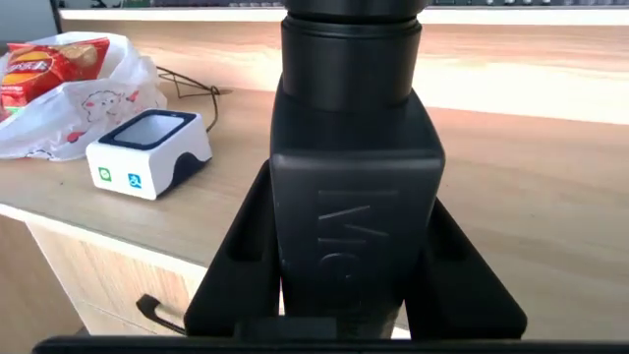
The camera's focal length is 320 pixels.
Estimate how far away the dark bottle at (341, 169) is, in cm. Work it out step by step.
Physical size ~ 3.4 cm
Opposite edges: (271, 169), (442, 169)
Size in the image = 442 - 271 = 171 px
Distance from the camera = focal length * physical size / size in the image = 320 * 3.4 / 171 = 6.4 cm
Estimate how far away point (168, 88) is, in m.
0.766
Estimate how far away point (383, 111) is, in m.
0.072
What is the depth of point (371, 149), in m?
0.064
